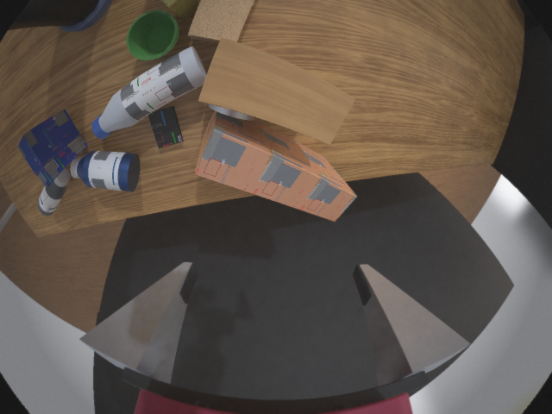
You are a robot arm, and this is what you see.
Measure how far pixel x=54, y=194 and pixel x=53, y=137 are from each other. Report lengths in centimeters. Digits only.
11.5

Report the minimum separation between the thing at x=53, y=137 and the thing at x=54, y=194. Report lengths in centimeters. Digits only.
4.3

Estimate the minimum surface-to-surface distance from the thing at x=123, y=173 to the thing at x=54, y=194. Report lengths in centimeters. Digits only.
3.2

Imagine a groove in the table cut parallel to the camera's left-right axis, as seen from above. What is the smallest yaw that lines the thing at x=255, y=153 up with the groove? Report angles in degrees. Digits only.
32

